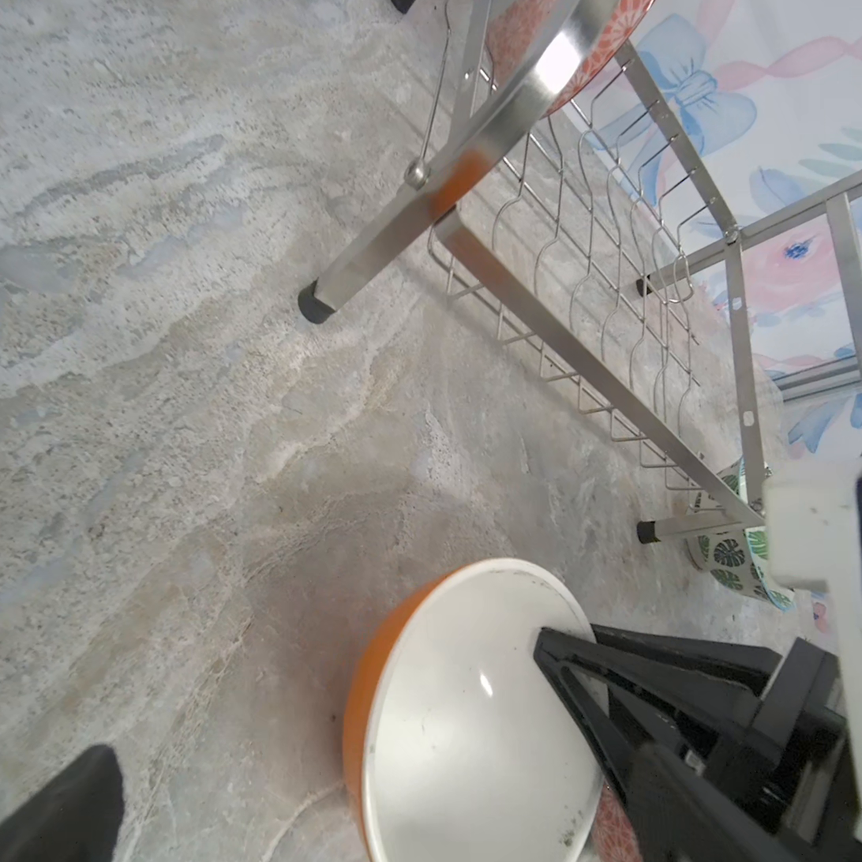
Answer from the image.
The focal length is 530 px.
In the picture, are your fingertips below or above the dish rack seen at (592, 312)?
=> The fingertips appear below the dish rack seen at (592, 312) in the picture.
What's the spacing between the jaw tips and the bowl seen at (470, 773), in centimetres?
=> I'd put it at 13.8 centimetres.
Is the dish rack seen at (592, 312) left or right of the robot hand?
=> Hmm, right.
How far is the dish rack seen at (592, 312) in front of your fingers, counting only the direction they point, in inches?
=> Close to 14.7 inches.
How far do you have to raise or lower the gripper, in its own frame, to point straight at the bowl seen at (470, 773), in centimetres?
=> Move the gripper 10.9 centimetres down.
